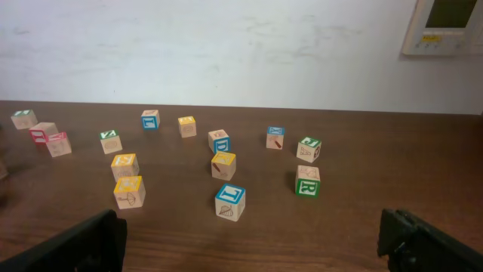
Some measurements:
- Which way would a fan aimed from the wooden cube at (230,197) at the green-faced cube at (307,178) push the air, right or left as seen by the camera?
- right
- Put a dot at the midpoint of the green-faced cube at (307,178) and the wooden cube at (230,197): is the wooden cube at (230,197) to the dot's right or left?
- left
